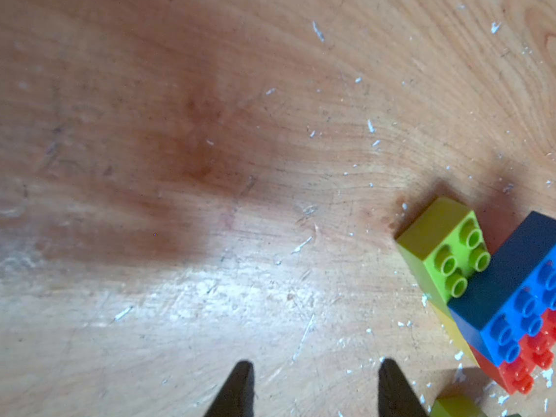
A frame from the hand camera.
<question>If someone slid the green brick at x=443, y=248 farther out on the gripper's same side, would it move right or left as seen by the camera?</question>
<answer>Right</answer>
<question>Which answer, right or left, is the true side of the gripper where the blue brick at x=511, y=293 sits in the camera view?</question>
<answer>Right</answer>
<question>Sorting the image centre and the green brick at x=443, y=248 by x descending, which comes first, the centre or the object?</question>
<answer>The object</answer>
